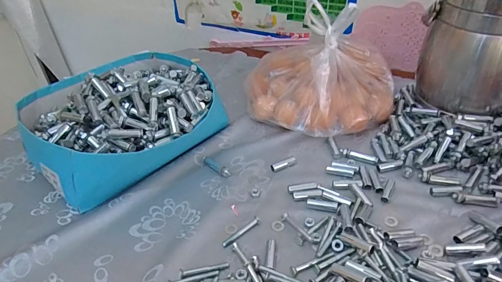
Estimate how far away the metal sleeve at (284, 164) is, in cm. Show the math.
Endpoints: (271, 169), (296, 159)
Real size ≈ 4.1 cm
Size in pixels = √((296 - 271)² + (169 - 159)²) = 27 px
Focal length ≈ 350 px
Distance from the camera = focal length · real size / size in pixels = 350 · 4.1 / 27 = 53.1 cm
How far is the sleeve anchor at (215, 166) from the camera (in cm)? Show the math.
Endpoints: (203, 158), (230, 175)
Real size ≈ 4.9 cm
Size in pixels = √((230 - 203)² + (175 - 158)²) = 32 px
Distance from the camera = focal length · real size / size in pixels = 350 · 4.9 / 32 = 53.6 cm
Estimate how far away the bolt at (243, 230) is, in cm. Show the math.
Endpoints: (222, 246), (259, 218)
Real size ≈ 5.8 cm
Size in pixels = √((259 - 222)² + (246 - 218)²) = 46 px
Distance from the camera = focal length · real size / size in pixels = 350 · 5.8 / 46 = 44.1 cm
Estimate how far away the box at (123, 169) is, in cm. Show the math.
Endpoints: (34, 167), (201, 68)
Real size ≈ 31.2 cm
Size in pixels = √((201 - 34)² + (167 - 68)²) = 194 px
Distance from the camera = focal length · real size / size in pixels = 350 · 31.2 / 194 = 56.3 cm
